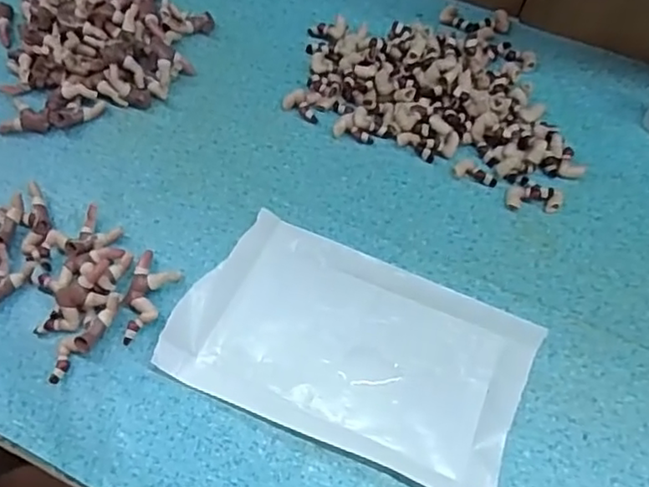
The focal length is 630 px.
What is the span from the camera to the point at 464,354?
1.231 feet

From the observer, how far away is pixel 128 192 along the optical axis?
41.7cm

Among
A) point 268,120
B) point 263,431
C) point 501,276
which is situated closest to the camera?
point 263,431

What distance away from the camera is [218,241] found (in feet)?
1.325

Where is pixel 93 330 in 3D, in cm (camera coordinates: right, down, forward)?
(-13.6, 5.1, 35.9)

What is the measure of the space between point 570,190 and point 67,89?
350 millimetres

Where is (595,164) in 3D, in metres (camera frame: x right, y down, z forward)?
(0.180, -0.053, 0.434)

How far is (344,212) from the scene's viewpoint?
414 mm

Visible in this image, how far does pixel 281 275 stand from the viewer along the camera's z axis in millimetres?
389

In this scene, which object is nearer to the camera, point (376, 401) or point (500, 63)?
point (376, 401)

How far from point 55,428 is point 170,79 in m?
0.249

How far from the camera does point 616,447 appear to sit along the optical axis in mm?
359

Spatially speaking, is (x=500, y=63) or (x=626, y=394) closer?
(x=626, y=394)

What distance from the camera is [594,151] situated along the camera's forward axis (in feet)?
1.441

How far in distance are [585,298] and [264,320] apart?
7.71 inches

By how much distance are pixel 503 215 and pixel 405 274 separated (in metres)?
0.078

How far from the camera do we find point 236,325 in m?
0.376

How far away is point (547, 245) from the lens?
0.408 m

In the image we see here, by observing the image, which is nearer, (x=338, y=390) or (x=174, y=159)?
(x=338, y=390)

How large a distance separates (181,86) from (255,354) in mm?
208

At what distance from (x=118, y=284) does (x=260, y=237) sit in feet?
0.305

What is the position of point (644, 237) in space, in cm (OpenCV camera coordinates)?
(20.1, -0.4, 41.3)

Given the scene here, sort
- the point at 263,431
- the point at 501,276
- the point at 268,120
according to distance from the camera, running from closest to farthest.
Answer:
the point at 263,431, the point at 501,276, the point at 268,120
